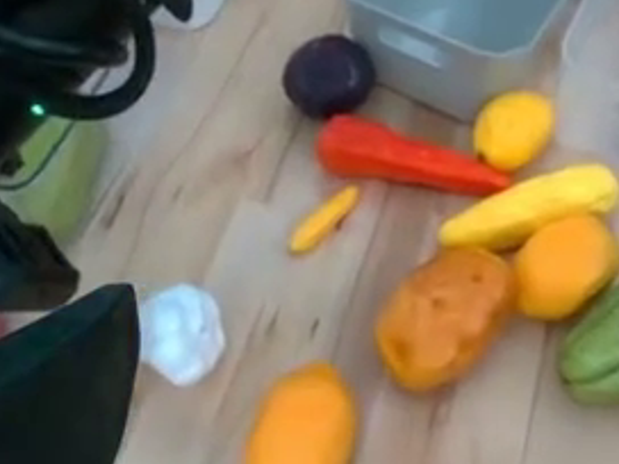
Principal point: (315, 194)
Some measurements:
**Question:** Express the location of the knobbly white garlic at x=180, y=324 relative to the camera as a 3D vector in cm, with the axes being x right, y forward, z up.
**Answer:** (-7.7, 41.8, -7.4)

